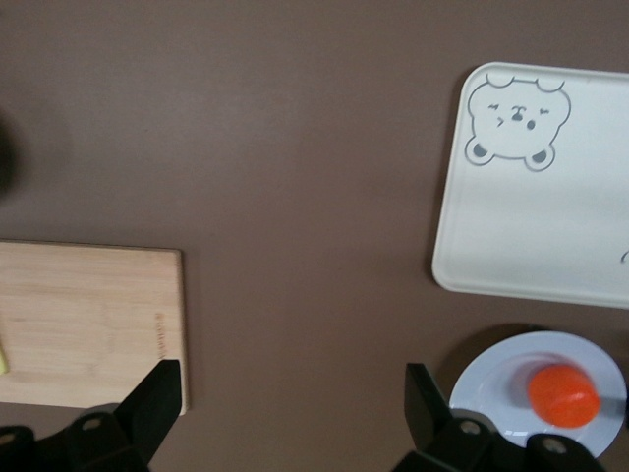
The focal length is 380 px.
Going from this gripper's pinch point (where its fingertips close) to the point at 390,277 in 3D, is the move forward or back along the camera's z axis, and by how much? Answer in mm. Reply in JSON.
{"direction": "forward", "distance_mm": 324}

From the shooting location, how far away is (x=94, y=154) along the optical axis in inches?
18.34

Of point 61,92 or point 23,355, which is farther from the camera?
point 23,355

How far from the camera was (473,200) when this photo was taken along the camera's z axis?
1.500 ft

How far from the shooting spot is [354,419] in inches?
21.24

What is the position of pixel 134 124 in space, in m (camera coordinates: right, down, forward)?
(-0.221, -0.139, 0.455)

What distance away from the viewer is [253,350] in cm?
52.0

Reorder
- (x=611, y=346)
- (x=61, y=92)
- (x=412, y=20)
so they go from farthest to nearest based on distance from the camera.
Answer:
(x=611, y=346), (x=61, y=92), (x=412, y=20)

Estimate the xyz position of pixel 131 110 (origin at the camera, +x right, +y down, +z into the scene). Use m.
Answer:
(-0.222, -0.155, 0.451)

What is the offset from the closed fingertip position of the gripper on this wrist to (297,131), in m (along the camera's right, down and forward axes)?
(-0.014, -0.191, 0.285)

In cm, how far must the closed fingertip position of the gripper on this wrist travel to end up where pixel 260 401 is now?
41.6

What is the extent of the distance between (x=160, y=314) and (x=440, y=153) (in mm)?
406

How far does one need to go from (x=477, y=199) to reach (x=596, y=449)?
392 mm

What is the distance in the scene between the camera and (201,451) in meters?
0.562

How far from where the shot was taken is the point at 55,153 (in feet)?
1.533

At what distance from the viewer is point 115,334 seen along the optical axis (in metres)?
0.507

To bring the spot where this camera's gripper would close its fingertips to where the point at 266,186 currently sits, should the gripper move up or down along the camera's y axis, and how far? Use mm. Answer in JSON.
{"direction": "up", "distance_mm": 128}

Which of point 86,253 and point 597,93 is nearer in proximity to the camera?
point 597,93

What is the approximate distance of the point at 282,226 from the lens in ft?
1.569

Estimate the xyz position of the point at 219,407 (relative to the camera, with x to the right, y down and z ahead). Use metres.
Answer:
(-0.140, 0.240, 0.544)

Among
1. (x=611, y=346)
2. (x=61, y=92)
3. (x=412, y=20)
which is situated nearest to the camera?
(x=412, y=20)

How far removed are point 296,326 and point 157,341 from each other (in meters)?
0.186

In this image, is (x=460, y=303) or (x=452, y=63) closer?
(x=452, y=63)

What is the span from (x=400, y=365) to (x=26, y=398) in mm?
531

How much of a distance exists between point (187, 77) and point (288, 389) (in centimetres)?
42.4

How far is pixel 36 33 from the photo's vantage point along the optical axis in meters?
0.436

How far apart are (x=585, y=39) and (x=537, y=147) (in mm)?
121
